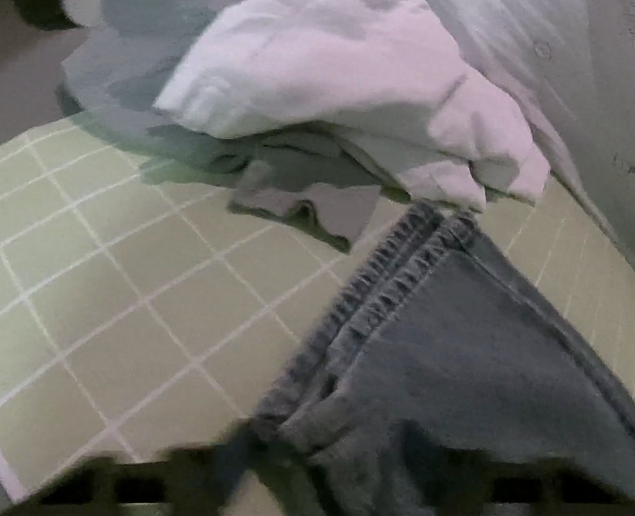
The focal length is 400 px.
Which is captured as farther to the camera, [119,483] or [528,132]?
[528,132]

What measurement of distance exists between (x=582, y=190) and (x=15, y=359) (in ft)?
2.019

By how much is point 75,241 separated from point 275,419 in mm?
130

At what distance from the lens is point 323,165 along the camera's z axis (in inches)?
9.86

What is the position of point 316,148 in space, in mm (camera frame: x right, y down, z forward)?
(-1, -68, 243)

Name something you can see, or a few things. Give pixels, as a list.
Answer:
- jeans [463,351]

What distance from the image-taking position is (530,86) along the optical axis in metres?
0.461

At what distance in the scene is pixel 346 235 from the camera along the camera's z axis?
0.779 feet

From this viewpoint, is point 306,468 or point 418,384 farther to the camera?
point 418,384

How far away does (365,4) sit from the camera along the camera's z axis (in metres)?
0.239

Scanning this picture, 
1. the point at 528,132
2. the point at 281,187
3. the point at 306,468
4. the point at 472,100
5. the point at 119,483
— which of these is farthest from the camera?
the point at 528,132

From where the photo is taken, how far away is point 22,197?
0.179 m

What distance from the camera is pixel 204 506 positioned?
0.211ft

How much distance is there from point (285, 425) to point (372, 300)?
87 mm

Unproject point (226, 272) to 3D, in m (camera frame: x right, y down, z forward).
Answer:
(-0.045, 0.006, 0.196)

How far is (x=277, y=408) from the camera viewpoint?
0.515ft

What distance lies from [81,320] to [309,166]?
0.156 metres

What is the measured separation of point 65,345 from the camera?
5.63 inches
